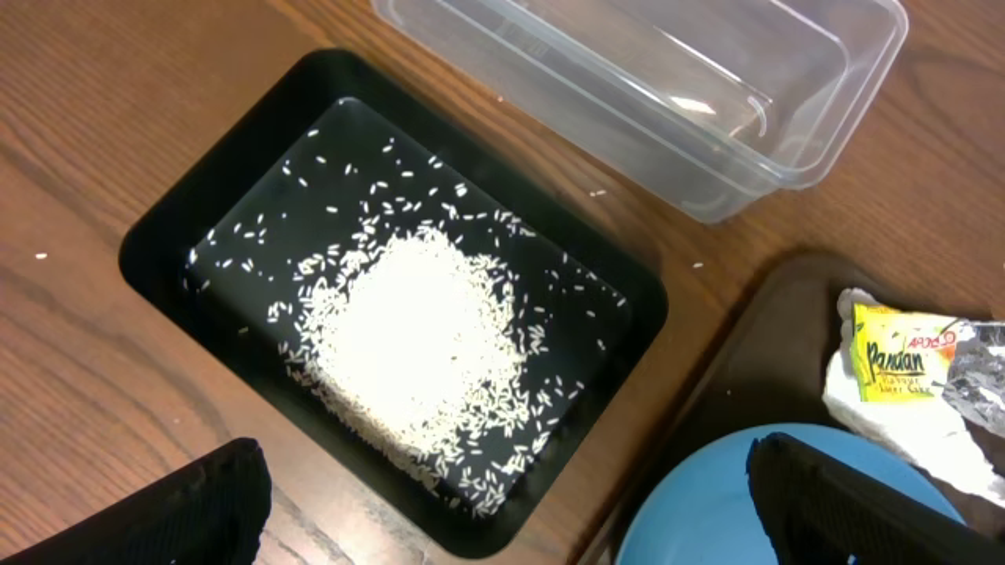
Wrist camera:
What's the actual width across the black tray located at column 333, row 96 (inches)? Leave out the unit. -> 10.9
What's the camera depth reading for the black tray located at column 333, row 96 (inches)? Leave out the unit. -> 13.5
